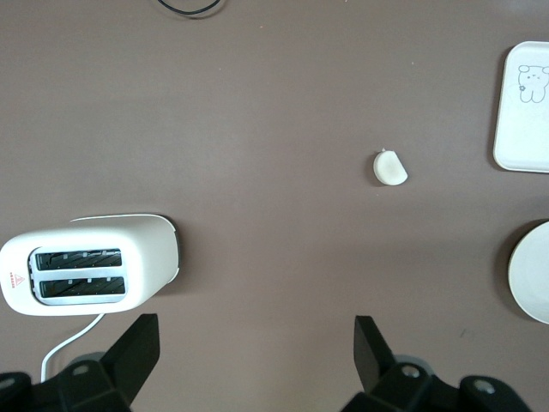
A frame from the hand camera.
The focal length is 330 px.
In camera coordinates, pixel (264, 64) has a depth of 59.7 cm.
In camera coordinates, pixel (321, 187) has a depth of 61.4 cm.
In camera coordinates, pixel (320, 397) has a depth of 65.0 cm.
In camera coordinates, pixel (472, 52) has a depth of 58.6 cm.
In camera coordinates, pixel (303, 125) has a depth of 60.5 cm.
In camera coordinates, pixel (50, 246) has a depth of 47.9 cm.
